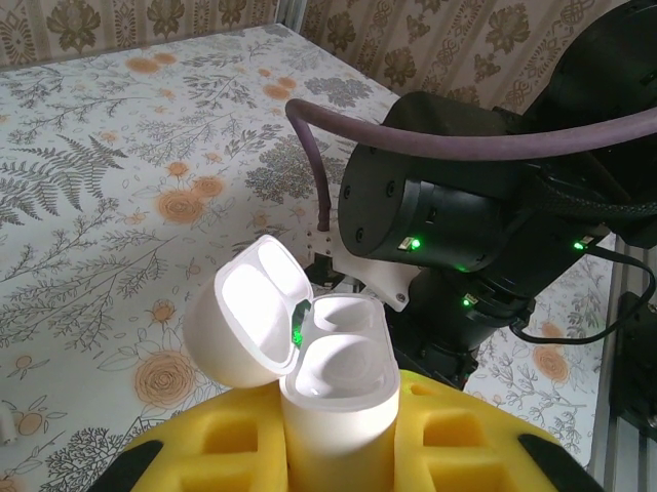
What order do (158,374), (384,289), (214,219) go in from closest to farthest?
(384,289) → (158,374) → (214,219)

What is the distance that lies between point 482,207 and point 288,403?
125 millimetres

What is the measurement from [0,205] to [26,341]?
13.5 centimetres

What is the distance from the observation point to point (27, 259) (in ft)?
1.003

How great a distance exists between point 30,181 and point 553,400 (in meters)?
0.520

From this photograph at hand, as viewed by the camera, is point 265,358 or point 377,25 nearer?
point 265,358

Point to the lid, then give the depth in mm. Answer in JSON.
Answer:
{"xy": [247, 313], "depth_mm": 71}

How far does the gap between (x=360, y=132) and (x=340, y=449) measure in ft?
0.333

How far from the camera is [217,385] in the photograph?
288 mm

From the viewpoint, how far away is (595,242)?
0.184 m

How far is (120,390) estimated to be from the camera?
267 mm

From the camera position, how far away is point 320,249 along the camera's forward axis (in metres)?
0.249

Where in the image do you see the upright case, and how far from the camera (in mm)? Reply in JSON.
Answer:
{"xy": [334, 359], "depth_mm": 78}

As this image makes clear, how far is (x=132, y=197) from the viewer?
378 millimetres

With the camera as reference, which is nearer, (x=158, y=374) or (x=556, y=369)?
(x=158, y=374)

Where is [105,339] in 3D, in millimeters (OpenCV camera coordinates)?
(-163, 67, 285)

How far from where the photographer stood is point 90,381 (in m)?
0.264

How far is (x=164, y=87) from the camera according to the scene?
0.512 metres

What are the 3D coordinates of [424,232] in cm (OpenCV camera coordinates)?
(3.6, -0.6, 15.6)
